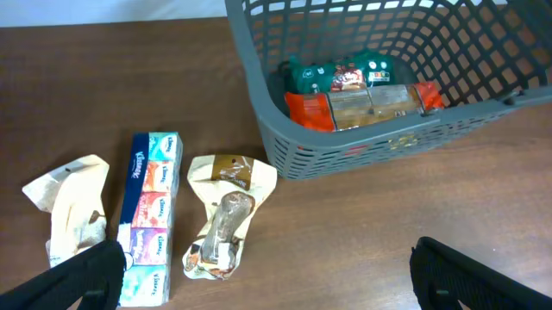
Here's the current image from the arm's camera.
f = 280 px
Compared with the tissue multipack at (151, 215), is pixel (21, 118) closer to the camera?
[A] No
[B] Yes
[A]
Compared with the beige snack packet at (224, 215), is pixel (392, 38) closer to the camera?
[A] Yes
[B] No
[B]
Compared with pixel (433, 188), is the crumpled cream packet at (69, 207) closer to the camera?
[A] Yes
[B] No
[A]
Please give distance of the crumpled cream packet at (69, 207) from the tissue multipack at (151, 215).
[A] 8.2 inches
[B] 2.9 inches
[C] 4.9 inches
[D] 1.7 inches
[C]
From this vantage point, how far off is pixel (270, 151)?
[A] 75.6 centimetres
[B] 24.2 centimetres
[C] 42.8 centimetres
[C]
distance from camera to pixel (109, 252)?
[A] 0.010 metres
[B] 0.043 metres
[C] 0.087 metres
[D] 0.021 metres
[C]
